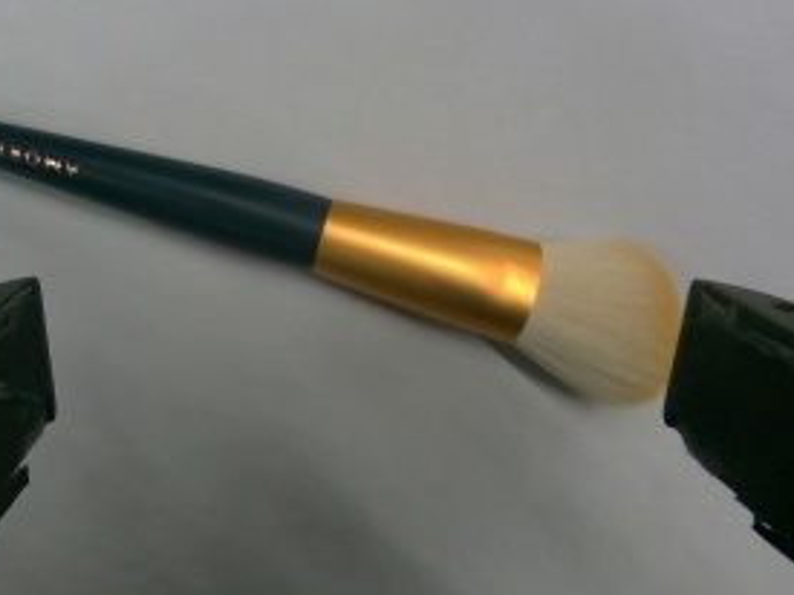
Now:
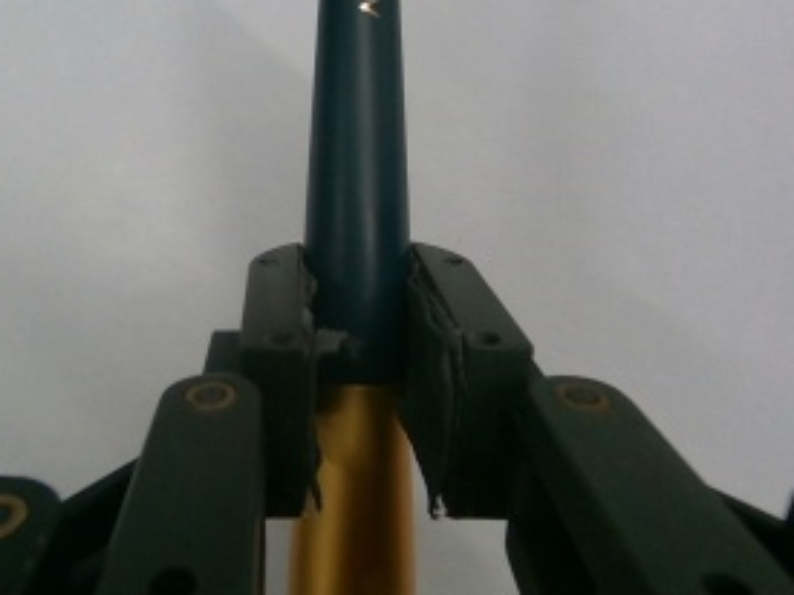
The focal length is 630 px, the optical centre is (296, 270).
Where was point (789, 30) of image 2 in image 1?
[721, 18]
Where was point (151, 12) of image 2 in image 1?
[19, 3]
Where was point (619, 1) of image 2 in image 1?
out of view
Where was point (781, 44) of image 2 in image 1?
[711, 34]
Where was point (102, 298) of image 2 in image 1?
out of view
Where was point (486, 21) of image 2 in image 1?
[400, 10]
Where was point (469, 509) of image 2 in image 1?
on the gripper
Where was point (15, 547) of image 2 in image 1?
on the gripper
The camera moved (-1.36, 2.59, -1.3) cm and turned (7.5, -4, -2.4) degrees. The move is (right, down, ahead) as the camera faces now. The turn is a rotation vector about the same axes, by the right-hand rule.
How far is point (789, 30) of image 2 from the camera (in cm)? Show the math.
Same point in image 1: (721, 18)
Lens distortion: small
With the camera's turn undone = (721, 18) rotated by (-7.5, 4, 2.4) degrees = (777, 118)
Parallax in y = 118 - 30 = 88 px
Pixels from centre = 118 - 270 = -152 px
Depth = (focal length * move down - pixels from centre * move ahead) / parallax = (630 * 2.59 - (-152) * (-1.3)) / 88 = (1631.7 - 197.6) / 88 = 1434.1 / 88 = 16.3 cm
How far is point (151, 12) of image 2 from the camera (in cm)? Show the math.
Same point in image 1: (19, 3)
Lens distortion: small
With the camera's turn undone = (19, 3) rotated by (-7.5, 4, 2.4) degrees = (90, 92)
Parallax in y = 92 - 12 = 80 px
Pixels from centre = 92 - 270 = -178 px
Depth = (focal length * move down - pixels from centre * move ahead) / parallax = (630 * 2.59 - (-178) * (-1.3)) / 80 = (1631.7 - 231.4) / 80 = 1400.3 / 80 = 17.5 cm
